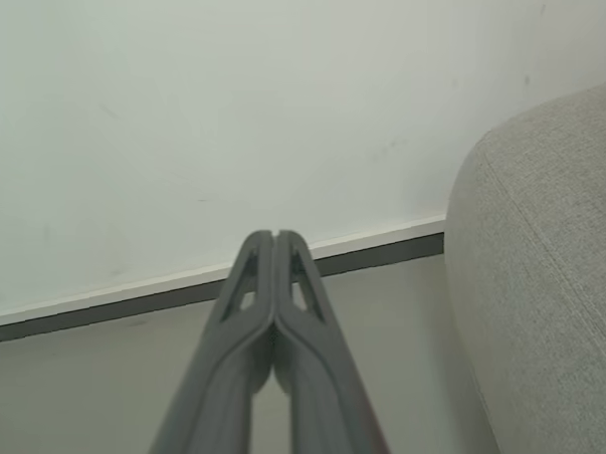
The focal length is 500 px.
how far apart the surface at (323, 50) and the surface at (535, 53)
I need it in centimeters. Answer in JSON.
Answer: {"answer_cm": 26.7}
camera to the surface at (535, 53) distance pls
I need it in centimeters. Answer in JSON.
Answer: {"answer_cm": 61.8}
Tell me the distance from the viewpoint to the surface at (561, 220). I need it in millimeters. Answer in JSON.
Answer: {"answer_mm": 310}
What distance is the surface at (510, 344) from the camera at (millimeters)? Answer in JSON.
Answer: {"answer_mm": 321}
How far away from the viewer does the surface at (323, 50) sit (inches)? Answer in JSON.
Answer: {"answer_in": 24.3}
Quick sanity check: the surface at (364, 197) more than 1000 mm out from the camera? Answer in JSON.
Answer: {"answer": false}
